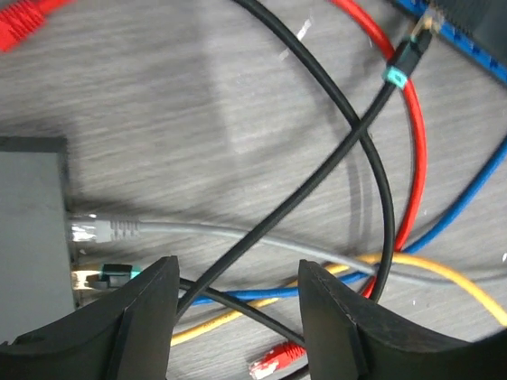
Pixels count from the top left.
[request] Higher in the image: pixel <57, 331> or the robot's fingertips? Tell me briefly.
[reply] The robot's fingertips are higher in the image.
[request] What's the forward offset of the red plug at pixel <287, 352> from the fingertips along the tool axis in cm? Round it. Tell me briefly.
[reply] 2 cm forward.
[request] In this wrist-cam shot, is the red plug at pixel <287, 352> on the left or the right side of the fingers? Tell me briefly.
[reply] Easy: right.
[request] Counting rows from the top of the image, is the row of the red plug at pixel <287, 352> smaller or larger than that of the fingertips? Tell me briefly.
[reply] The row number is larger for the red plug at pixel <287, 352>.
